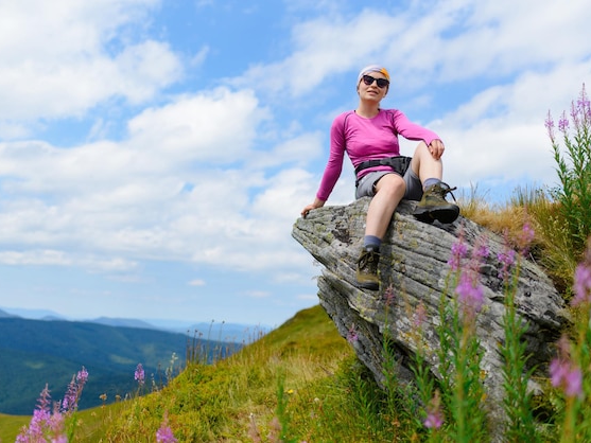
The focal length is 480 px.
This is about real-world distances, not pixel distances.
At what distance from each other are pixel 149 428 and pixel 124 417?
4.80ft

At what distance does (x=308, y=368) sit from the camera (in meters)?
9.35

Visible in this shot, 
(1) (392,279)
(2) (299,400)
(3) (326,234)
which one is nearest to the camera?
(1) (392,279)

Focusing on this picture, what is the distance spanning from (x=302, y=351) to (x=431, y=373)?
7.57 m

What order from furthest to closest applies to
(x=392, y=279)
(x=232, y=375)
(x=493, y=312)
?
(x=232, y=375) → (x=392, y=279) → (x=493, y=312)

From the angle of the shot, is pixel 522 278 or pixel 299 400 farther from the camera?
pixel 299 400

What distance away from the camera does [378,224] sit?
5.17m

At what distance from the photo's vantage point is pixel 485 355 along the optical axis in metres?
4.43

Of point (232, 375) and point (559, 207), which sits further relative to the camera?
point (232, 375)

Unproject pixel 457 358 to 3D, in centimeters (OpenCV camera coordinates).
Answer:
(81, 68, 239)

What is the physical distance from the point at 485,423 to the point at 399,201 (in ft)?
8.60

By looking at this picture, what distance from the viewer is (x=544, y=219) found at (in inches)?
235

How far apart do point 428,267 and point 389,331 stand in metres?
0.81

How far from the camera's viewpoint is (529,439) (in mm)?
2559

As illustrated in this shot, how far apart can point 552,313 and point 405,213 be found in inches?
71.3

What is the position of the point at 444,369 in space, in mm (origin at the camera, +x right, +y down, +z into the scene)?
(943, 940, 3047)

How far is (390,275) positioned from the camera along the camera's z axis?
532 cm

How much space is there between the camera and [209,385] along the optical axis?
9.72 meters

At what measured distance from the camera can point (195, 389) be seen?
374 inches

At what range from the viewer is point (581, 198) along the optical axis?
5.20 m

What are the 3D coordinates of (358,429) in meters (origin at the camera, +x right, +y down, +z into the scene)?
(0.67, 2.22, 5.11)

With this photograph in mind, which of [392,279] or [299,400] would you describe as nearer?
[392,279]

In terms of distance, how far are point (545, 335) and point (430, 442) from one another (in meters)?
2.78
